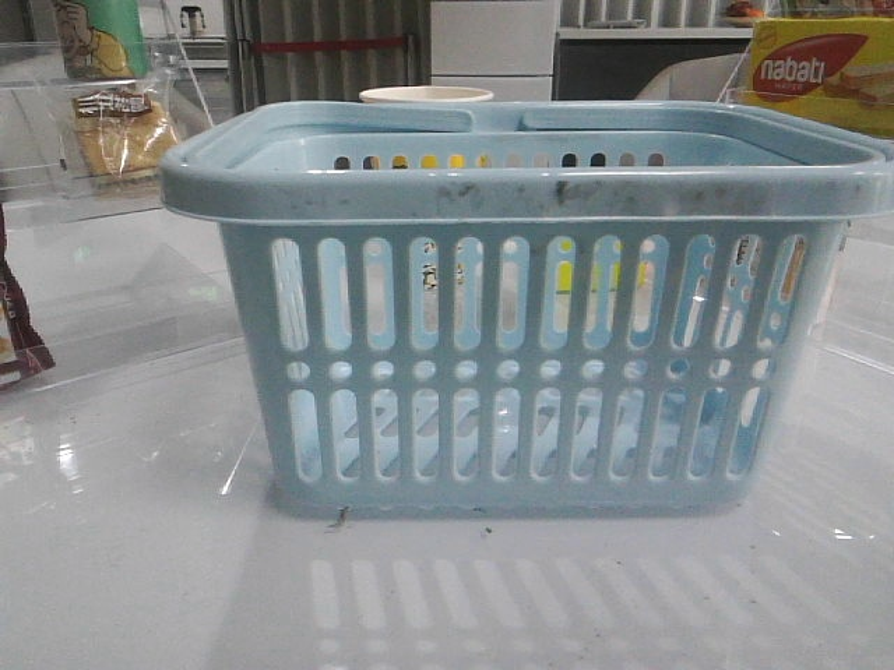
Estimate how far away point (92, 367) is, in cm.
50.4
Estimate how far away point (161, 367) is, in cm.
51.1
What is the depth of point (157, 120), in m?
0.581
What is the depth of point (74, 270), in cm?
71.1
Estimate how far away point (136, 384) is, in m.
0.486
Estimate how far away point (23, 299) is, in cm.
48.1
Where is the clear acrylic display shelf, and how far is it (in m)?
(844, 88), 0.583 m
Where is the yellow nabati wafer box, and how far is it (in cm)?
(836, 67), 58.6 cm
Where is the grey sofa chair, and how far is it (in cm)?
(707, 77), 162.6 cm
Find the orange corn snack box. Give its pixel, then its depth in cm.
(791, 277), 29.4 cm
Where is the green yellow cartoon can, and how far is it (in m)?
(97, 39), 0.571 m
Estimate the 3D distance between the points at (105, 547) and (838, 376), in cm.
47.6
